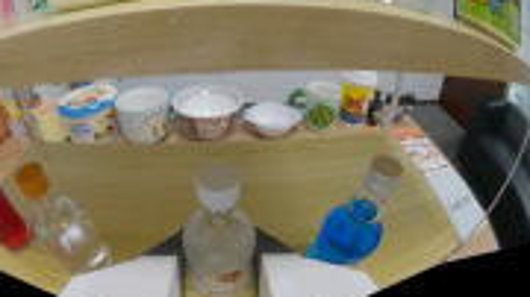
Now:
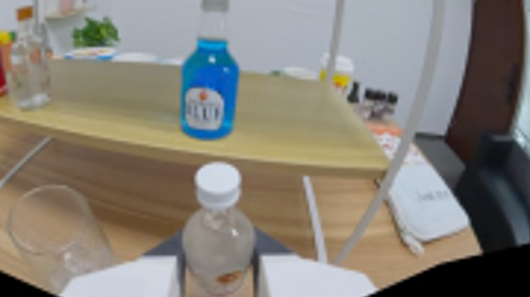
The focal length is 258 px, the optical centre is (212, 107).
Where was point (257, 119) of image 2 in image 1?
hidden
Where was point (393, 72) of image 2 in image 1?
hidden
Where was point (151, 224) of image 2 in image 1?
out of view
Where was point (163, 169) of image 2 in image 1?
hidden
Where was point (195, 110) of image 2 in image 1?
hidden
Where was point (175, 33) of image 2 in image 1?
hidden
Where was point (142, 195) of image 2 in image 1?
hidden
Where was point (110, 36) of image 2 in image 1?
hidden
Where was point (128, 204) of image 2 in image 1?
hidden
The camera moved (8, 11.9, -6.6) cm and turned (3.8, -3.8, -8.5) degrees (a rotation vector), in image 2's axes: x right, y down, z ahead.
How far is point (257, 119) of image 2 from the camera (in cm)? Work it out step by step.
Same point in image 1: hidden, so can't triangulate
Depth ~ 21.6 cm
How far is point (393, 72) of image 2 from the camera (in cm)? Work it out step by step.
Same point in image 1: hidden, so can't triangulate
Depth ~ 182.8 cm
